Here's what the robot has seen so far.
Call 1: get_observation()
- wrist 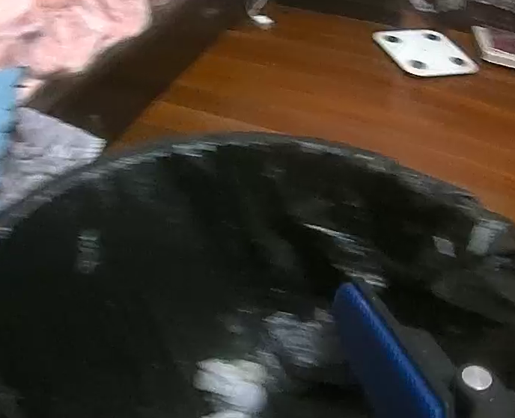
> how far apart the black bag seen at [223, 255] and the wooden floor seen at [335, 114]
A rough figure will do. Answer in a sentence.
The direct distance between the black bag seen at [223, 255] and the wooden floor seen at [335, 114] works out to 39 inches.
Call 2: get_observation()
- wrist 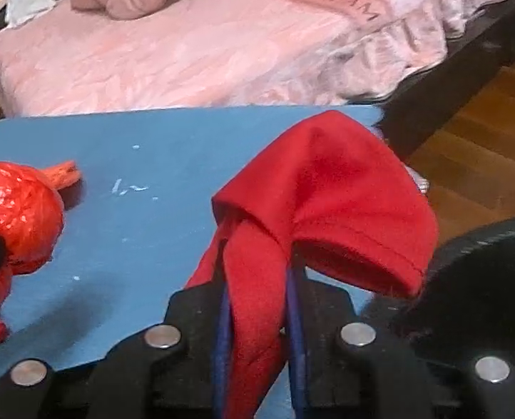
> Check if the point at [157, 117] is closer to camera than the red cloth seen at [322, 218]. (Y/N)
N.
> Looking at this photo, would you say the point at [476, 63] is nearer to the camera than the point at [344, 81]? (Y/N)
N.
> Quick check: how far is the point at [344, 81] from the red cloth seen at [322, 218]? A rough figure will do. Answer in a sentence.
Measured point to point, the point at [344, 81] and the red cloth seen at [322, 218] are 31 inches apart.
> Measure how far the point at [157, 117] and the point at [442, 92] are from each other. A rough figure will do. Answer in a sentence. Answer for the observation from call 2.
Measured in 3D, the distance from the point at [157, 117] to the point at [442, 92] is 35 inches.
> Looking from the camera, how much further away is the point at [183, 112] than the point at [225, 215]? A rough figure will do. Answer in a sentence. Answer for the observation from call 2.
From the camera, the point at [183, 112] is more distant than the point at [225, 215] by 16 inches.
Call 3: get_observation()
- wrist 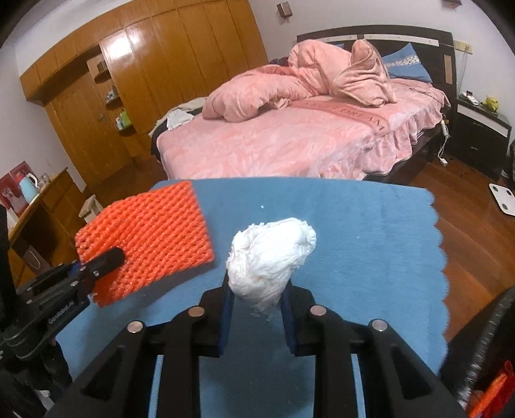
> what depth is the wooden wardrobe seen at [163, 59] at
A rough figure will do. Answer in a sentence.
Relative to the camera, the wooden wardrobe seen at [163, 59] sits at a depth of 82 inches.
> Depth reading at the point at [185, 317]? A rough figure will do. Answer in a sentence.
From where the picture was taken, the point at [185, 317] is about 3 inches away.
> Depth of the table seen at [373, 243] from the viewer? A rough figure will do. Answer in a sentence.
The depth of the table seen at [373, 243] is 8 inches.
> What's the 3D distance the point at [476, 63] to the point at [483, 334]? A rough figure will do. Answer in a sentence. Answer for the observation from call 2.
distance from the point at [476, 63] to the point at [483, 334] is roughly 46 inches
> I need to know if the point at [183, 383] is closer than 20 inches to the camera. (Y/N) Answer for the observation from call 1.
Y.
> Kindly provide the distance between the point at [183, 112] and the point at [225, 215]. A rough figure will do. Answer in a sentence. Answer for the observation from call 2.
The distance separating the point at [183, 112] and the point at [225, 215] is roughly 16 inches.
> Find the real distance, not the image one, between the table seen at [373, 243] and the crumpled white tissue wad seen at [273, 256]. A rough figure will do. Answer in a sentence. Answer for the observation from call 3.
The 3D distance between the table seen at [373, 243] and the crumpled white tissue wad seen at [273, 256] comes to 7 inches.
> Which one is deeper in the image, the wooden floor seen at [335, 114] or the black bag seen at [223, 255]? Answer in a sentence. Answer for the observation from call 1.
Seen from the camera, of the black bag seen at [223, 255] and the wooden floor seen at [335, 114] the further one is the wooden floor.
